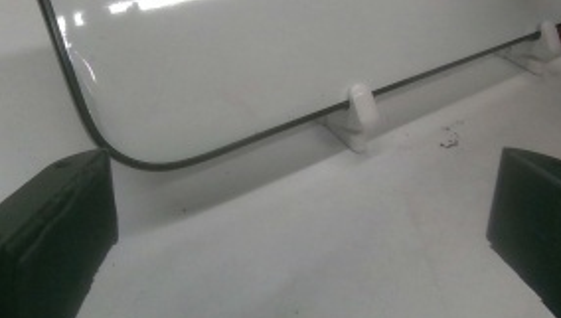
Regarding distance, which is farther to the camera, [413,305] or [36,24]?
[36,24]

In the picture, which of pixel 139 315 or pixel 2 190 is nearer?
pixel 139 315

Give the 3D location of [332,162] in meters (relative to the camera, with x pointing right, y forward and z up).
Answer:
(0.026, 0.222, -0.002)

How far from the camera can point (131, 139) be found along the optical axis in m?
0.163

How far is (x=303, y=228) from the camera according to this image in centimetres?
19.1

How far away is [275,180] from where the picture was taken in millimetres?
208

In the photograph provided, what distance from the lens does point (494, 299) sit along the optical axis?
17.8 centimetres

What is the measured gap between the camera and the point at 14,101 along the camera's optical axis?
22.5 centimetres

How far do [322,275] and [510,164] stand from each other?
102 mm

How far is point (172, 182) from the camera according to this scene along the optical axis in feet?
0.656

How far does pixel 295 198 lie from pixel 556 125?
17.7 centimetres

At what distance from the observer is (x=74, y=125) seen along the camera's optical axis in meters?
0.218

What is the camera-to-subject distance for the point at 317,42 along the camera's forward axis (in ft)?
0.666

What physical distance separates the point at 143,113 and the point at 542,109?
24.6 cm

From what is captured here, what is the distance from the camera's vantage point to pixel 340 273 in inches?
7.00

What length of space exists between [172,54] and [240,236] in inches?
3.18

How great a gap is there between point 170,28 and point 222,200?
7.9 centimetres

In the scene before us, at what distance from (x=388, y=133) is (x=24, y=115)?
197 millimetres

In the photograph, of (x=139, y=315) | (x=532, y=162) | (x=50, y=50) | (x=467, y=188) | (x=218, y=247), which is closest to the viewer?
(x=532, y=162)

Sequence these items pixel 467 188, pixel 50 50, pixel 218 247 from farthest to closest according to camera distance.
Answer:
pixel 50 50, pixel 467 188, pixel 218 247

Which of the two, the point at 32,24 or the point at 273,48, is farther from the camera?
the point at 32,24

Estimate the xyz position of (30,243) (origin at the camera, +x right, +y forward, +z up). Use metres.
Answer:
(-0.037, 0.061, -0.012)

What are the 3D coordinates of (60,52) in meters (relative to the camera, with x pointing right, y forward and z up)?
(-0.080, 0.150, 0.039)
